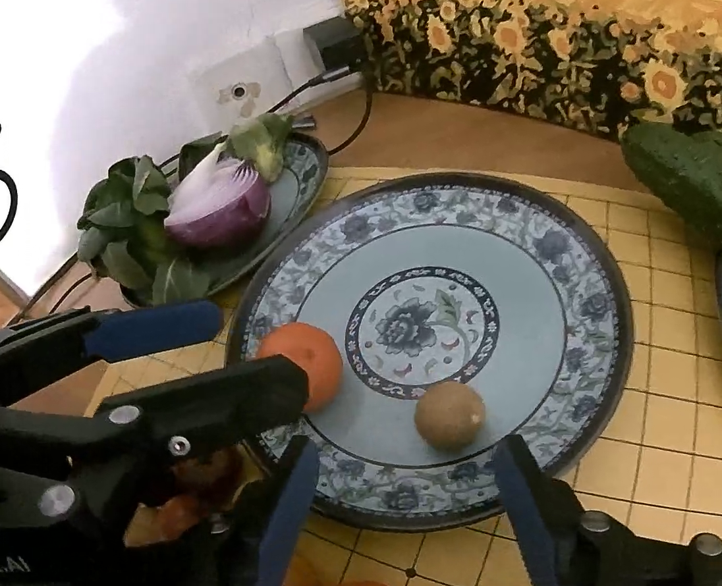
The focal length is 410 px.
Input: Looking at this photo, what's the depth of the spot at pixel x=702, y=206? A rough figure will do. Write numbers in words.
Output: thirteen centimetres
Input: Give me the range from the camera to the spot at pixel x=394, y=345. A rough figure will do. Write numbers in words.
Output: seventeen centimetres
Input: how far away is the spot at pixel x=133, y=401 from the camera in this shot
A rough figure will do. Write numbers in words.
Output: eight centimetres
Input: What's the depth of the spot at pixel x=696, y=465 in this frame? A rough figure will do. Write numbers in words.
Output: ten centimetres
Input: how far away is the spot at pixel x=659, y=212 from the camera in this shot
A rough figure will do. Write numbers in words.
Output: eighteen centimetres
Input: Which is farther from the spot the photo was taken from, the spot at pixel x=394, y=189 or the spot at pixel x=391, y=121?
Output: the spot at pixel x=391, y=121
